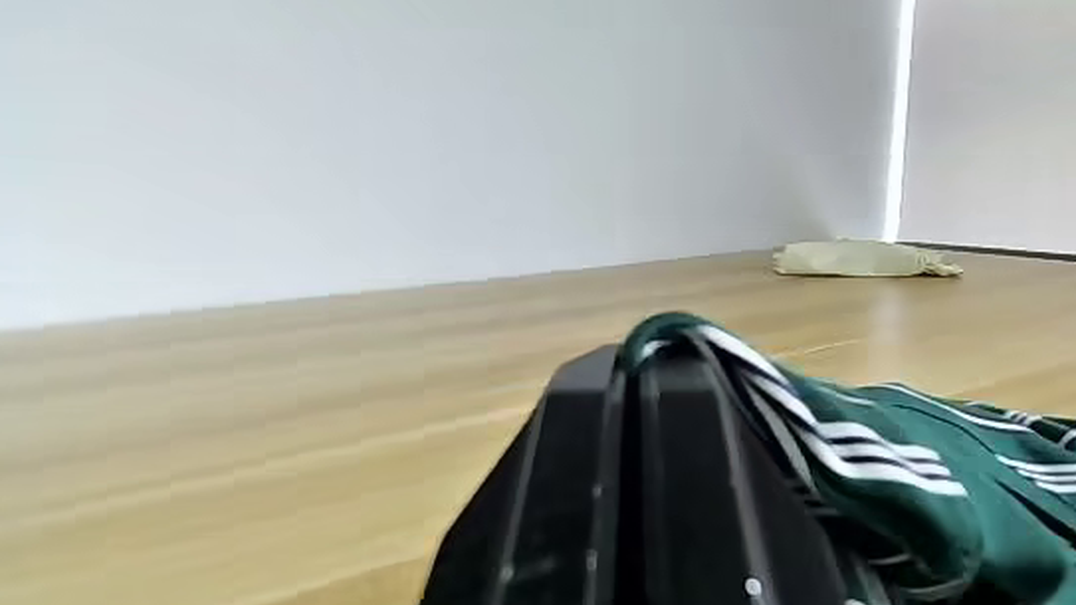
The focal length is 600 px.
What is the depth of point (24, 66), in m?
0.51
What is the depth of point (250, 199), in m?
0.61
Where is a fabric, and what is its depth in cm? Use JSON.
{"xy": [793, 260], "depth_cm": 81.8}
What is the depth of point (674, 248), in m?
0.87
